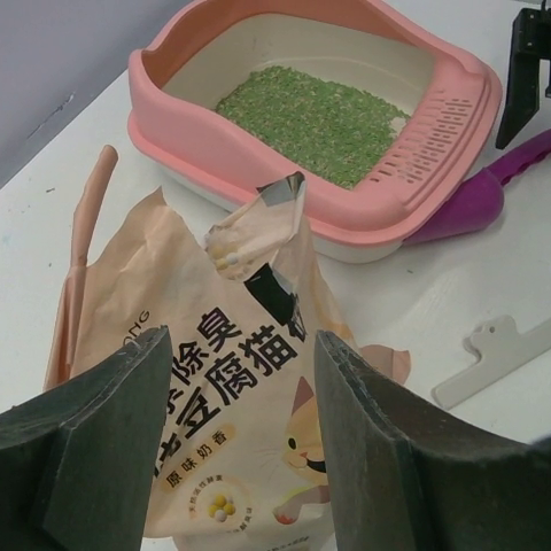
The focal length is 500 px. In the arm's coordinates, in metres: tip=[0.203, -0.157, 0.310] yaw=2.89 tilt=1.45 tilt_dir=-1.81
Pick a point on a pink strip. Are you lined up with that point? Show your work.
Pink strip: pixel (78, 241)
Going straight down, the gripper lands at: (302, 467)
Gap right in the picture ~ -0.091 m
Gap up in the picture ~ 0.078 m
Picture right, in the arm's axes = (cos(yaw), sin(yaw)) = (cos(2.89), sin(2.89)) = (-0.969, 0.249)
Picture up, in the arm's axes = (-sin(yaw), cos(yaw)) = (-0.249, -0.969)
Move = gap right * picture right + gap up * picture up = -0.091 * (-0.969, 0.249) + 0.078 * (-0.249, -0.969) = (0.069, -0.098) m
Target = tip + move = (0.203, -0.157) + (0.069, -0.098) = (0.272, -0.255) m
Length of the move = sqrt(0.069**2 + (-0.098)**2) = 0.120 m
Lined up (within 0.02 m)? 0.120 >= 0.02, so no
